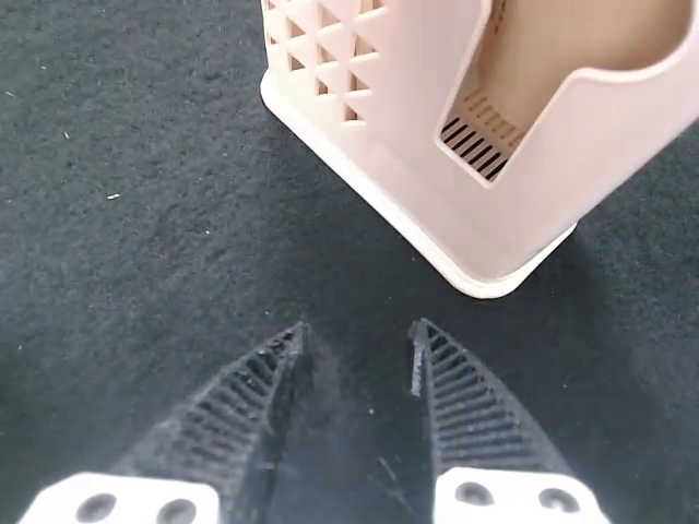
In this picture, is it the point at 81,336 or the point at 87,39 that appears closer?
the point at 81,336

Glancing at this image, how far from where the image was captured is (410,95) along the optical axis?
0.15m

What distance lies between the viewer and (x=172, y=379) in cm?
16.7

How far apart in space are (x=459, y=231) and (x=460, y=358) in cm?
6.7

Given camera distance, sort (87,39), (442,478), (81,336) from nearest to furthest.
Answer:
(442,478), (81,336), (87,39)

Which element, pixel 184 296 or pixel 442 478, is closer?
pixel 442 478

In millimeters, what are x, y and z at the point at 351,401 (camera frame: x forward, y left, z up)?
(167, -3, -49)

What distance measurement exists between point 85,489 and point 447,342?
3.28 inches

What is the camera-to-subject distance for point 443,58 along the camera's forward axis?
0.13m

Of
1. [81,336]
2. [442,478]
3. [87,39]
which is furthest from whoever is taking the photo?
[87,39]

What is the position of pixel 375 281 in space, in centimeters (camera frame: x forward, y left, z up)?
(18.4, -1.2, -1.0)

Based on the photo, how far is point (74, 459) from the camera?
0.514 ft

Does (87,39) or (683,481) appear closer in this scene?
(683,481)

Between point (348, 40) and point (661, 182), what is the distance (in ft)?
0.50

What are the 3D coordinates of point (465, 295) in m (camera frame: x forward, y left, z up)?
(0.187, -0.046, -0.015)

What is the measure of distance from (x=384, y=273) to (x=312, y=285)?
1.08 inches

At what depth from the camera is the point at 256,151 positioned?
0.665 feet

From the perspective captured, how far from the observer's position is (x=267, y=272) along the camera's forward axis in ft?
0.60

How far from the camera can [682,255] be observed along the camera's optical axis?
202 mm

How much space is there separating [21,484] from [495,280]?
0.565ft

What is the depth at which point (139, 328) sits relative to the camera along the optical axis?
17.3 cm

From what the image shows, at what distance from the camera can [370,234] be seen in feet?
0.63

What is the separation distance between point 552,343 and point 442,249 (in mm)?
53
